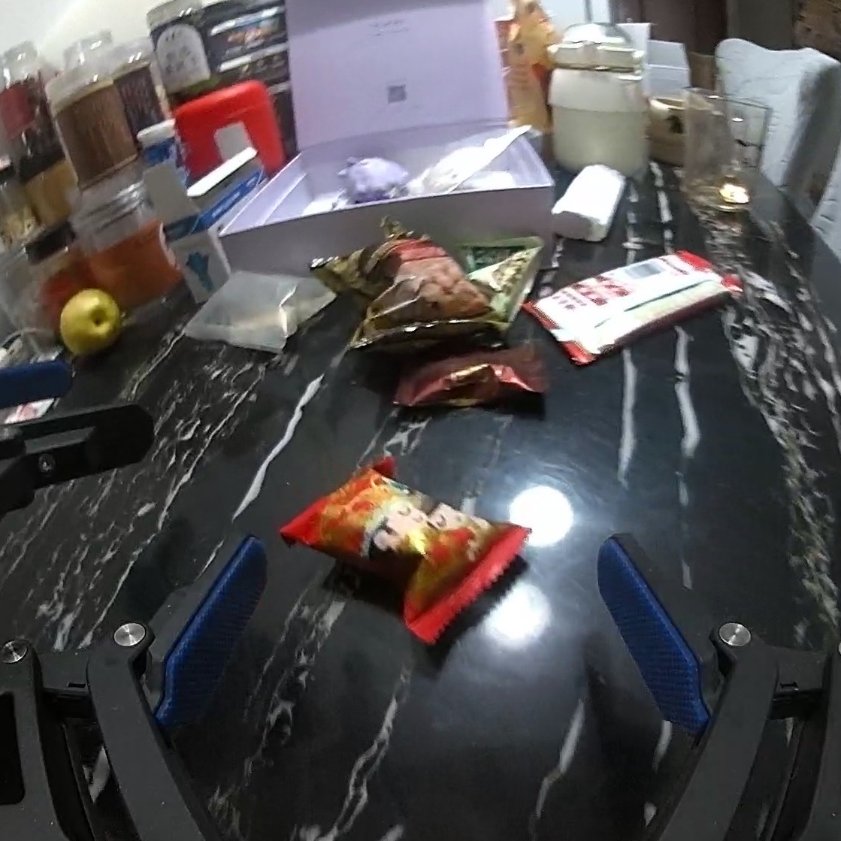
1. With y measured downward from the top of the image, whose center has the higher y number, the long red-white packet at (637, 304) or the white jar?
the long red-white packet
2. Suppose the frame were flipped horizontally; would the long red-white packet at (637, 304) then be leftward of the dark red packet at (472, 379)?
yes
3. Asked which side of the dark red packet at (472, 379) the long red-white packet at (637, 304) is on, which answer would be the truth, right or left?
right
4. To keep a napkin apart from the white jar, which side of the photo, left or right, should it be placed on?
left
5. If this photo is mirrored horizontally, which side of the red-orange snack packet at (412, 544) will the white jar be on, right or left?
left
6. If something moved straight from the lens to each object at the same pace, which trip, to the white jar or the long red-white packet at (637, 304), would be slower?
the white jar
